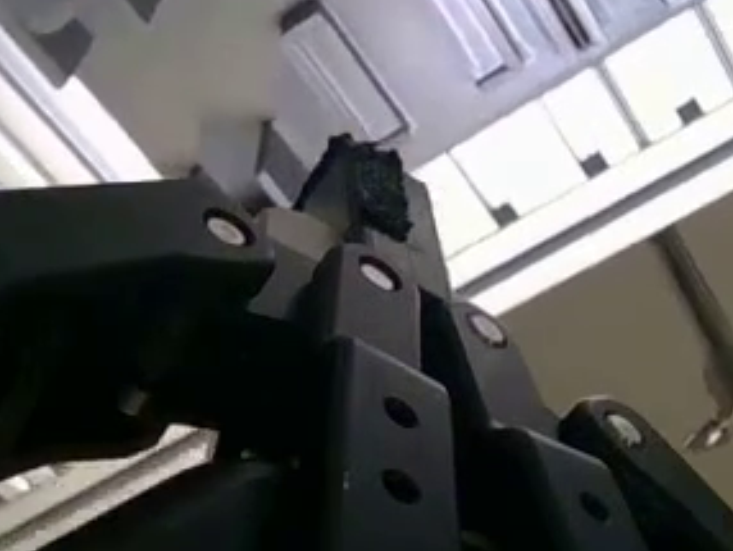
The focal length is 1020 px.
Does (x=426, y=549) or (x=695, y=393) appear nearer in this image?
(x=426, y=549)

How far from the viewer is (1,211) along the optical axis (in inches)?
3.62

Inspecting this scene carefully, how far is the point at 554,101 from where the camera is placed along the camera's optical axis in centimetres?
37.6

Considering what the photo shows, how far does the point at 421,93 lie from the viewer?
36.2 centimetres

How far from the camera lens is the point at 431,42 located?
0.351 meters

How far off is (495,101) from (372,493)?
0.298m

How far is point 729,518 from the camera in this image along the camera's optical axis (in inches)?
4.19

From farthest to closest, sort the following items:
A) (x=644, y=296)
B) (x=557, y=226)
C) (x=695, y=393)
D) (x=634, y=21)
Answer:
(x=695, y=393)
(x=644, y=296)
(x=557, y=226)
(x=634, y=21)

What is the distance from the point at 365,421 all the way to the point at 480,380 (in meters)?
0.027

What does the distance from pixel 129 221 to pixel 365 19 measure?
0.855 ft

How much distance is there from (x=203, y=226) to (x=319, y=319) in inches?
0.61

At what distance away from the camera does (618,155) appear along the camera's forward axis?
1.270 feet

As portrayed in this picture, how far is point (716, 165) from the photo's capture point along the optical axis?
0.388m

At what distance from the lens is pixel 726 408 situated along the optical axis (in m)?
0.568

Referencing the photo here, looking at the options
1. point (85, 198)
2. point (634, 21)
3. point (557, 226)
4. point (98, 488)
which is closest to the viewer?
point (85, 198)

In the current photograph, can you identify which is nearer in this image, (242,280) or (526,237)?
(242,280)

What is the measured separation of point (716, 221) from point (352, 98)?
107.3 centimetres

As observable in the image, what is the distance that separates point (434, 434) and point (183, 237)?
33 mm

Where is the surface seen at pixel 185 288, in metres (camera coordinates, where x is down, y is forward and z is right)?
(0.001, 0.102, -0.018)

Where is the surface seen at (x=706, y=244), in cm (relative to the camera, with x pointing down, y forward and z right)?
(-4.1, 134.5, 44.7)

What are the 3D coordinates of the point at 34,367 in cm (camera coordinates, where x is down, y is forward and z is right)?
(0.9, 9.4, -3.1)

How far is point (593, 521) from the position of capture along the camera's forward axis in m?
0.089

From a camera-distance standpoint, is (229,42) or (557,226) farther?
(557,226)
